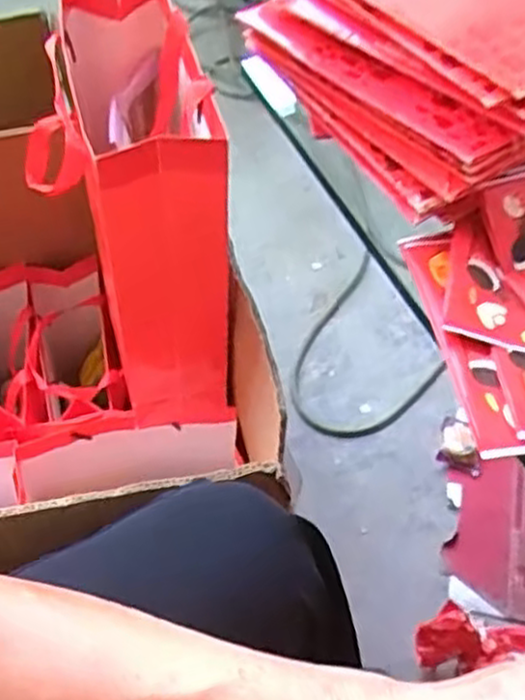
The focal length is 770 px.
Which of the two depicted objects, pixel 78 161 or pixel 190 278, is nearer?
pixel 78 161

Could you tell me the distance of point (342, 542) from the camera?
0.840 metres

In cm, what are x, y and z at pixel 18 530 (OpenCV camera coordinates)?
(-13.9, 10.3, 42.2)

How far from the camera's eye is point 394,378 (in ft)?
3.299

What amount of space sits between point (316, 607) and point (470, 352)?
0.151 meters

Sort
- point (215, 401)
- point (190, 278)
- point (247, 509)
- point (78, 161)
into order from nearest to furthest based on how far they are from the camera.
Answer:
point (247, 509) → point (78, 161) → point (190, 278) → point (215, 401)

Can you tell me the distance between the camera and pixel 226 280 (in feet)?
1.745

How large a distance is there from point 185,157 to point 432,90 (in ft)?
0.460

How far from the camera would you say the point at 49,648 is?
0.260 meters

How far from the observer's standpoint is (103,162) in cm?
41.5

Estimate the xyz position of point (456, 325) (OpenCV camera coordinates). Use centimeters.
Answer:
(9.8, -1.1, 40.6)

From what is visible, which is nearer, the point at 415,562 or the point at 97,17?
the point at 97,17

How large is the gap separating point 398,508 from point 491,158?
0.532 m

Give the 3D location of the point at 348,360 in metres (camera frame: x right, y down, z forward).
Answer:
(0.112, 0.016, 1.025)

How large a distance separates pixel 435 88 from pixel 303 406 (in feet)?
1.861

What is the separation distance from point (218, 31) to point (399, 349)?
0.905 metres

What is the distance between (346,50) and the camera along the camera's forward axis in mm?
480

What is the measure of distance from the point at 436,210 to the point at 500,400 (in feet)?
0.407

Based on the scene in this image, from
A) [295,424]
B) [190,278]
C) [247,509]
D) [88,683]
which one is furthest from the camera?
[295,424]

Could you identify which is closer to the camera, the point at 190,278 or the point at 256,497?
the point at 256,497

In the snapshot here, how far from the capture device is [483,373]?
393mm

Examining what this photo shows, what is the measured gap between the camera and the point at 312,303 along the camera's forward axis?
42.86 inches

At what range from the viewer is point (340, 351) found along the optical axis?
1.029 meters
